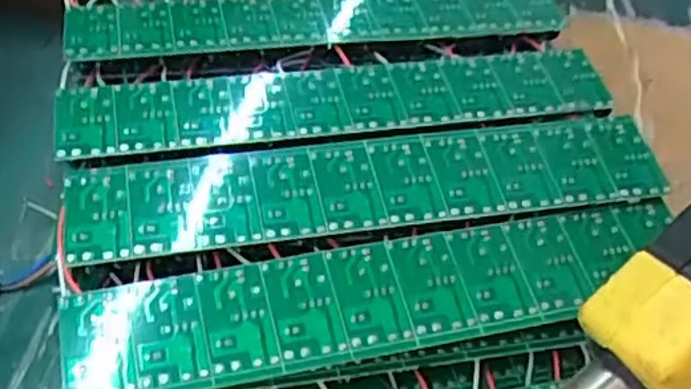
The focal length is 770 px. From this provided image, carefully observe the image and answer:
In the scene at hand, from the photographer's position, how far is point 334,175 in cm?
26.3

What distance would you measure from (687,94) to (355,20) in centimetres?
17.7

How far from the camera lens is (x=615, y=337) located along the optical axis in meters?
0.165

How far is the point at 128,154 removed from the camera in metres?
0.259

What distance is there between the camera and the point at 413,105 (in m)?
0.288

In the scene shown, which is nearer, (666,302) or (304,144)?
(666,302)

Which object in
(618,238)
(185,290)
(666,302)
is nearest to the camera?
(666,302)

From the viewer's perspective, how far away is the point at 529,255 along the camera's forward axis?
0.829ft

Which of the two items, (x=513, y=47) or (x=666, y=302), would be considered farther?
(x=513, y=47)

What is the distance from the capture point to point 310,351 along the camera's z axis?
0.223m

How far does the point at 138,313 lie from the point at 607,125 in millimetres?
181

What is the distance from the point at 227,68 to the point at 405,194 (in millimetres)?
98

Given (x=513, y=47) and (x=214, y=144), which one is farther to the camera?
(x=513, y=47)

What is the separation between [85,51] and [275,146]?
0.278ft

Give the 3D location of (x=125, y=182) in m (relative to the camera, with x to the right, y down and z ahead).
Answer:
(-0.072, -0.003, 0.252)

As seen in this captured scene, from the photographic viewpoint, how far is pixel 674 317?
0.524ft

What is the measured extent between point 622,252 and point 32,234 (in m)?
0.216

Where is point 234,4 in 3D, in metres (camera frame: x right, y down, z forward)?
(-0.046, -0.077, 0.325)

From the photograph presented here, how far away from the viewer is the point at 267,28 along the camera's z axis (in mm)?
312

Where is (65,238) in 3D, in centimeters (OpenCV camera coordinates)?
(-8.7, 1.4, 23.8)

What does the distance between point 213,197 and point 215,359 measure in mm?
57

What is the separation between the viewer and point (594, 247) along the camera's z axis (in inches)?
10.20

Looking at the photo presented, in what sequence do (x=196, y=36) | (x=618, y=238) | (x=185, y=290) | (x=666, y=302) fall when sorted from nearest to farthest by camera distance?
(x=666, y=302) < (x=185, y=290) < (x=618, y=238) < (x=196, y=36)
